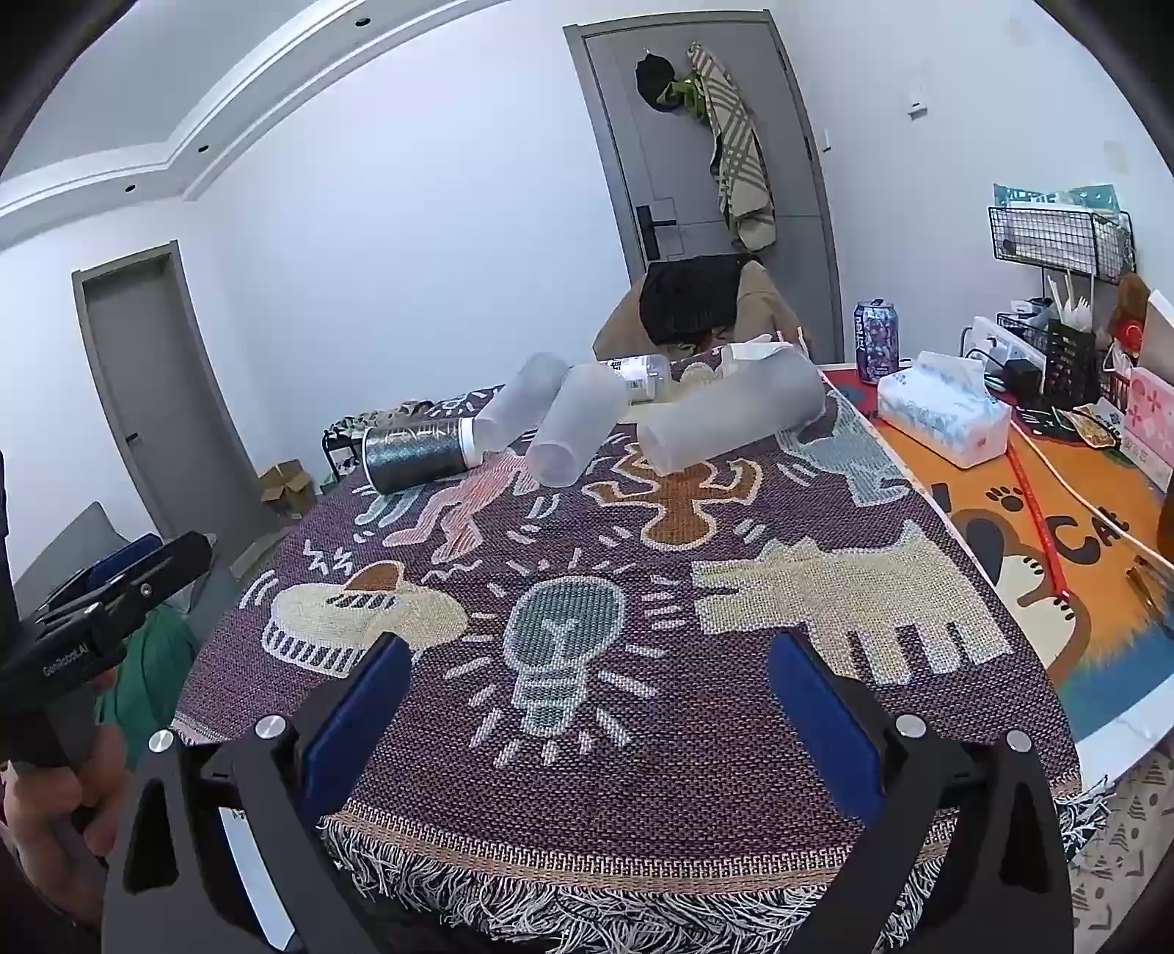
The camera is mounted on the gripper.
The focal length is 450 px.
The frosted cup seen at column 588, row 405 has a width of 6.5 centimeters.
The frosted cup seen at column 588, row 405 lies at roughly 47.5 centimeters from the camera.
